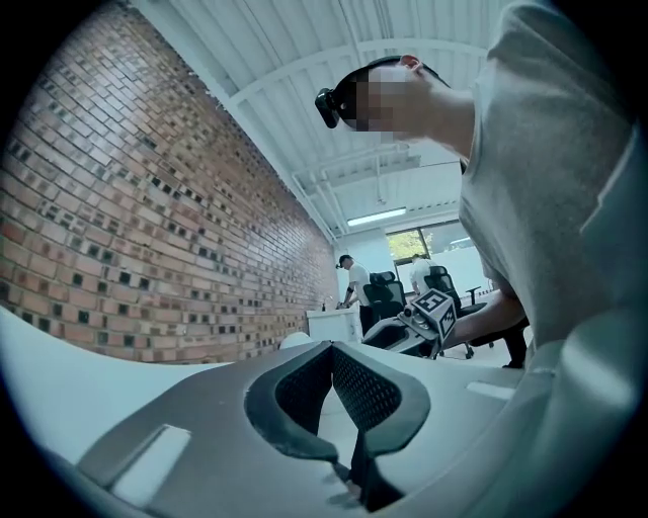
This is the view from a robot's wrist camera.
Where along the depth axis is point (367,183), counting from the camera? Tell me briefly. The depth is 256.6 cm.
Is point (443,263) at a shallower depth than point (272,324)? no
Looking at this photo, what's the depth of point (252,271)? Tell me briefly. About 108.9 cm.
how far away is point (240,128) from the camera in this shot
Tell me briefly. Its depth is about 109.3 cm.
